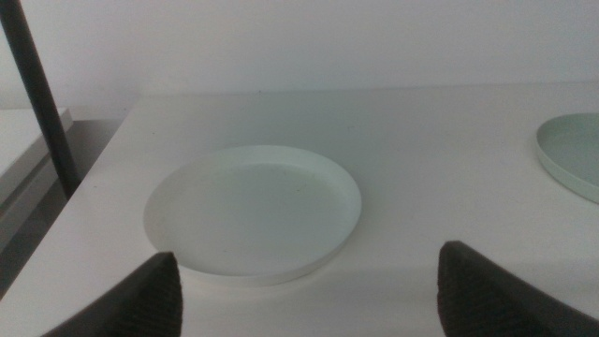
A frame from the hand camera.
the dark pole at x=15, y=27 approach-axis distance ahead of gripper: 30.6 cm
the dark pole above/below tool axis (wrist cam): up 4.8 cm
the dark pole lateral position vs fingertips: left 25.9 cm
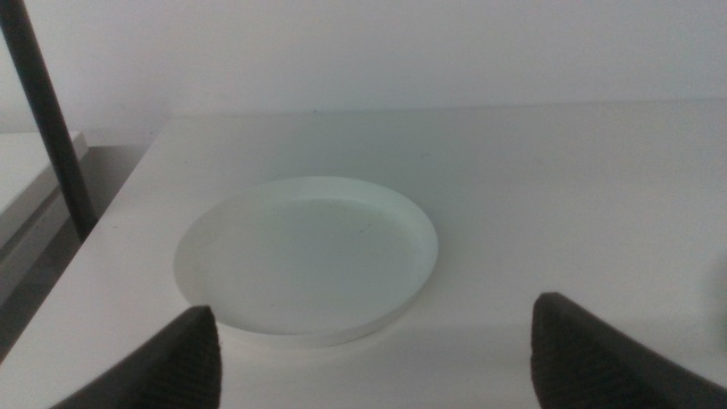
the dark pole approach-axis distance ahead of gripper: 30.8 cm
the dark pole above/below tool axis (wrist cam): up 4.8 cm
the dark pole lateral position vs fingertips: left 26.0 cm
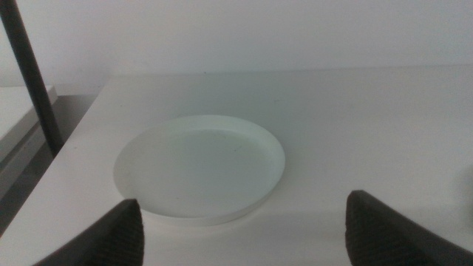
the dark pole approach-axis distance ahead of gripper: 30.8 cm
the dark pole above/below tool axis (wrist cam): up 4.4 cm
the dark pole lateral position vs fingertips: left 25.9 cm
